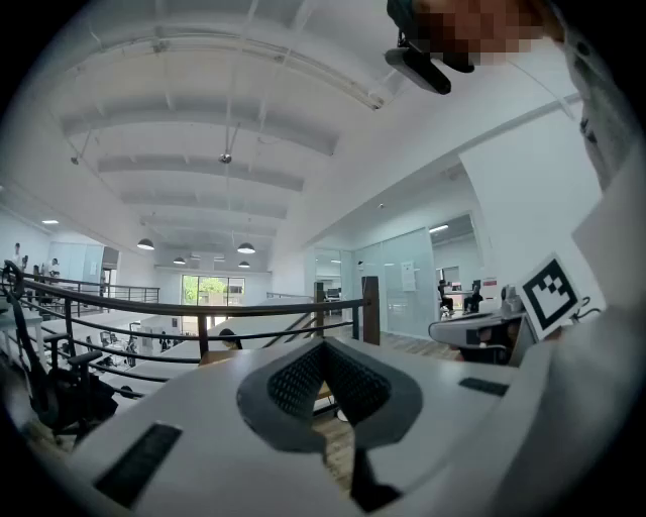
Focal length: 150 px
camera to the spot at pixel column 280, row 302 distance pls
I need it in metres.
Around 2.79 m
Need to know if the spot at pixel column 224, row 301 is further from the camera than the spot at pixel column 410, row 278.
Yes
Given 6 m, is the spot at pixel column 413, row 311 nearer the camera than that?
Yes
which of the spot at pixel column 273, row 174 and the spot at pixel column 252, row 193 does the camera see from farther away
The spot at pixel column 252, row 193
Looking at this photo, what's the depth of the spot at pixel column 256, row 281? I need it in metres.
Around 6.35 m
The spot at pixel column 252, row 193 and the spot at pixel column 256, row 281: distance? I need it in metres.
Around 3.74 m
